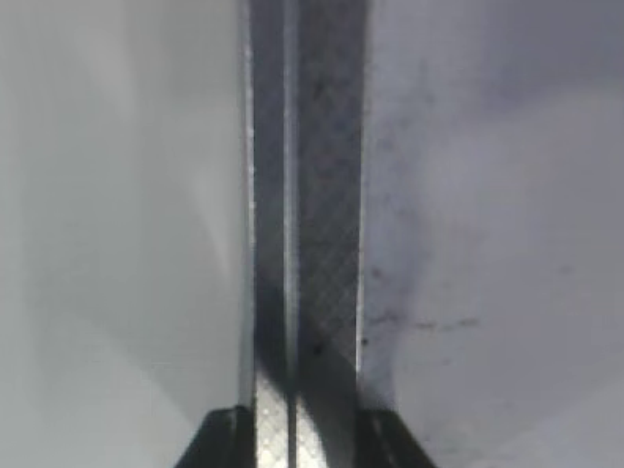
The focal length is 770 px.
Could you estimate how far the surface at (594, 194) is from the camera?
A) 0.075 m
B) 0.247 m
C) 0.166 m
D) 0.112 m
D
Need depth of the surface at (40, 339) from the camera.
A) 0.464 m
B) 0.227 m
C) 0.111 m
C
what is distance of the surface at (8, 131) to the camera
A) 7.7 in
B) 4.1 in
B
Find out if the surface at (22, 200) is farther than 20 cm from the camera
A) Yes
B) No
B
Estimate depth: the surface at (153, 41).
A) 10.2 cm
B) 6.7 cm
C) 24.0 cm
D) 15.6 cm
A
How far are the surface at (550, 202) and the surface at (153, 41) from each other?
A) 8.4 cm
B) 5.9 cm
B
